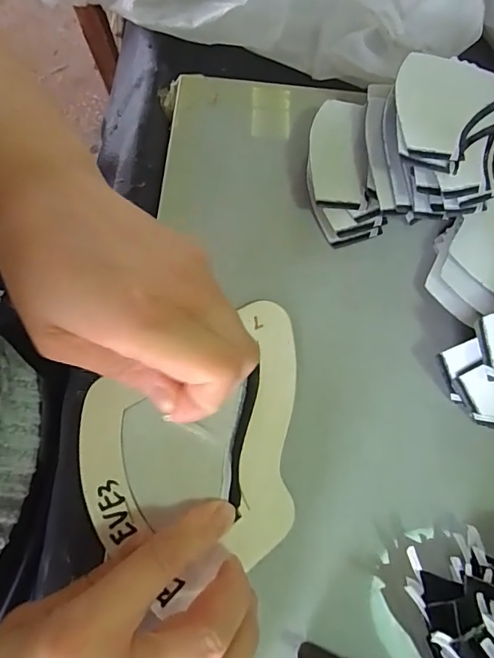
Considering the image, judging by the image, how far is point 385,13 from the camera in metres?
0.287

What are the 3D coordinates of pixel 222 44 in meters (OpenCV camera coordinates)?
(-0.017, -0.200, 0.301)

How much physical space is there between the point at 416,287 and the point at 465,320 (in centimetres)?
3.5

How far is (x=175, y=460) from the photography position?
0.245 m

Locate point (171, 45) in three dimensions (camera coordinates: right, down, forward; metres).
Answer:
(-0.055, -0.206, 0.314)

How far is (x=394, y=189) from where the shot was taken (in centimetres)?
25.3

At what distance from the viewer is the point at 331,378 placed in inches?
10.08

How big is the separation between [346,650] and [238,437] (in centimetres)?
10.7

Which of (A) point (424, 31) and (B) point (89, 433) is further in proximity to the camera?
(A) point (424, 31)

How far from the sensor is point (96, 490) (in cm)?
24.1

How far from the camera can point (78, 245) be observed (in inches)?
6.99

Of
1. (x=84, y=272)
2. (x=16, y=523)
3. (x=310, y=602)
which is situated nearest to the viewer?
(x=84, y=272)

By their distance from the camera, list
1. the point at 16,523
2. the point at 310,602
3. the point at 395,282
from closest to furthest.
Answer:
the point at 310,602, the point at 395,282, the point at 16,523

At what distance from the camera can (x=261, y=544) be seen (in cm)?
23.7

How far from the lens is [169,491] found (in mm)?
242

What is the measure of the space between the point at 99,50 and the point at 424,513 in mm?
854

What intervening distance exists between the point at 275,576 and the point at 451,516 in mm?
94

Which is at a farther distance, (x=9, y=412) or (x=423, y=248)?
(x=9, y=412)

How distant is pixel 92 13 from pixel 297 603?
0.850 m

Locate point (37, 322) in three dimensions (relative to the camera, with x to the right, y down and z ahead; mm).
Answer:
(-78, -4, 179)

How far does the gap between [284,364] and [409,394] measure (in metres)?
0.072

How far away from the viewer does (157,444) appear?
0.810 feet

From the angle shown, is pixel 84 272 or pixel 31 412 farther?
pixel 31 412
